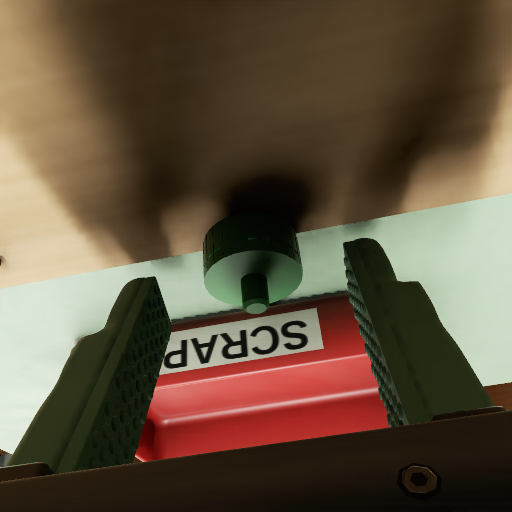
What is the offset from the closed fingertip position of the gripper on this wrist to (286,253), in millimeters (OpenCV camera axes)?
(9, -10, -12)

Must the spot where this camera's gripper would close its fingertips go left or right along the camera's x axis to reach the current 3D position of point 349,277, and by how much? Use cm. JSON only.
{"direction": "right", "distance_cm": 2.6}

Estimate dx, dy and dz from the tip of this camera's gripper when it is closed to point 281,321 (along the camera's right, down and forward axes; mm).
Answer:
(11, 17, 44)

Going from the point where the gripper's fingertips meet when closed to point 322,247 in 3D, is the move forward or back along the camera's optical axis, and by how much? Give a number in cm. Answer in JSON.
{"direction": "forward", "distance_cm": 2.4}

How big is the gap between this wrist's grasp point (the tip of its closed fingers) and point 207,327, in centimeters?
5.6

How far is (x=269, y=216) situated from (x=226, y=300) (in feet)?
0.10

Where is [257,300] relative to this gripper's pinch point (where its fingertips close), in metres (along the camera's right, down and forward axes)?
(0.001, 0.003, -0.012)

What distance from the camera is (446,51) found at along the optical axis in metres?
0.11

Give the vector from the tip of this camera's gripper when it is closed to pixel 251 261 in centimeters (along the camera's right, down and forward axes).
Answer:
(-0.1, -0.8, -1.2)

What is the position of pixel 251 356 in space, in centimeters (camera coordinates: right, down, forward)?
(-0.2, 3.9, 19.0)

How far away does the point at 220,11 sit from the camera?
9.8cm

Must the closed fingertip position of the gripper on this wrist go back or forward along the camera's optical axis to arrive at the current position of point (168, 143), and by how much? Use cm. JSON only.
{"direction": "back", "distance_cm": 2.9}

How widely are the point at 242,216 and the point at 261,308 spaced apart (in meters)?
0.03

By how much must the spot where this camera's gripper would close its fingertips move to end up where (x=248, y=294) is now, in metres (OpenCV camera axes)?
(-0.002, 0.002, -0.011)

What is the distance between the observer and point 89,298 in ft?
0.62

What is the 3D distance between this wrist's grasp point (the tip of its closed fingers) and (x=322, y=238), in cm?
3.5

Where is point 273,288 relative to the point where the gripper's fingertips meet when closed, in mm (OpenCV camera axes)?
(6, 1, 1)

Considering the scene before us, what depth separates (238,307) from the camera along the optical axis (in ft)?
0.67

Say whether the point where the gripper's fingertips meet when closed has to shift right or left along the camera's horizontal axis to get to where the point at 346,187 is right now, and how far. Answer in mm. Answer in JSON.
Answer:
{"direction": "right", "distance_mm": 27}

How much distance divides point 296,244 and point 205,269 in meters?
0.03
